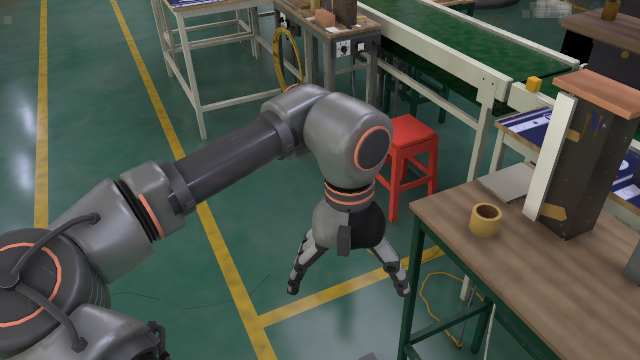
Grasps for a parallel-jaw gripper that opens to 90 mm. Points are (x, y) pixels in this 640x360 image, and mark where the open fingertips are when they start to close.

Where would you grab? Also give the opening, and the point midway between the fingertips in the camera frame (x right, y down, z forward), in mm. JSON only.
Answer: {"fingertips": [[466, 217], [503, 226]], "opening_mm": 83, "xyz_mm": [381, 98, 1078]}

